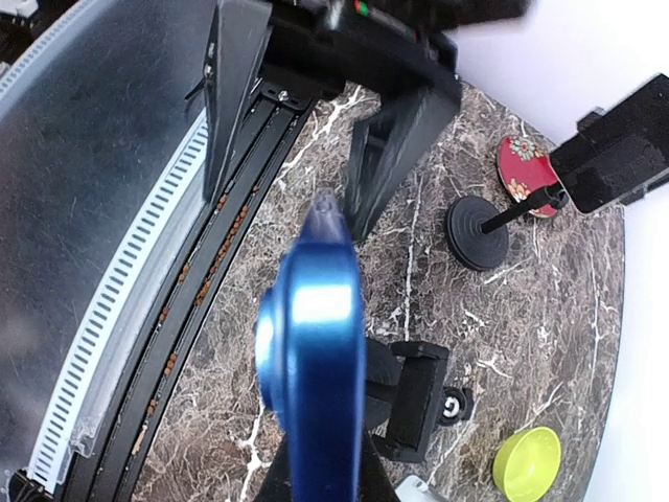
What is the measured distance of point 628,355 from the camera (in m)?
0.516

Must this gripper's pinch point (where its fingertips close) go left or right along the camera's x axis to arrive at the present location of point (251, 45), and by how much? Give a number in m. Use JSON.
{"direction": "left", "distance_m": 0.026}

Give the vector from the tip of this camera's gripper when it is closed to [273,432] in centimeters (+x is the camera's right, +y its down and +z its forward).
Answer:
(-5.6, 14.6, 26.3)

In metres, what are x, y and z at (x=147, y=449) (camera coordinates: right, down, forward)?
(-0.192, 0.214, 0.317)

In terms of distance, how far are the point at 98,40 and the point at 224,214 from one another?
0.379 metres

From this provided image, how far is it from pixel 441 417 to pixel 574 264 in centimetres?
50.8

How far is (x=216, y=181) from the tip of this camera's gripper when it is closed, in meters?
0.095

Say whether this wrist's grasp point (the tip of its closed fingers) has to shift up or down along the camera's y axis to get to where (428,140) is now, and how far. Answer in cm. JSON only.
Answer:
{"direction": "up", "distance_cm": 9.8}

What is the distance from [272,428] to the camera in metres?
0.357

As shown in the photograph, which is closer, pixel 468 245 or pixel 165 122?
pixel 165 122

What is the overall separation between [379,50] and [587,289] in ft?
2.074

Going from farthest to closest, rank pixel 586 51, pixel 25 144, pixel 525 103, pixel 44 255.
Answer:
pixel 525 103 → pixel 586 51 → pixel 25 144 → pixel 44 255

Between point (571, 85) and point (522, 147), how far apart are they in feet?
0.587

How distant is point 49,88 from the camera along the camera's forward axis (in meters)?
0.383

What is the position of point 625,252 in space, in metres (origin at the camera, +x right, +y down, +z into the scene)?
(0.679, 0.002, 0.610)

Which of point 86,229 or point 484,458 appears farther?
point 484,458

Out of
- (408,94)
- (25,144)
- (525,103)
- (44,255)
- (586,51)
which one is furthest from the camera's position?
(525,103)

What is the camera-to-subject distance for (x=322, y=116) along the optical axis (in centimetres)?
47.8

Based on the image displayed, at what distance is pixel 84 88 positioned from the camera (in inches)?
15.65

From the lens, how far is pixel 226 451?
33.8 cm

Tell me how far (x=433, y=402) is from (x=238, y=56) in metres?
0.197

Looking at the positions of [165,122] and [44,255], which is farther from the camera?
[165,122]

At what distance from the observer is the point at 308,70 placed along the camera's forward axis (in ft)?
0.523

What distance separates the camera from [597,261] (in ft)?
1.830

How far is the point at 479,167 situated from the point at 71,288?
1.952 feet

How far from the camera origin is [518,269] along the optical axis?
19.55 inches

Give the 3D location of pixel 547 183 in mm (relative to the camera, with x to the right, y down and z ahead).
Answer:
(403, -123, 555)
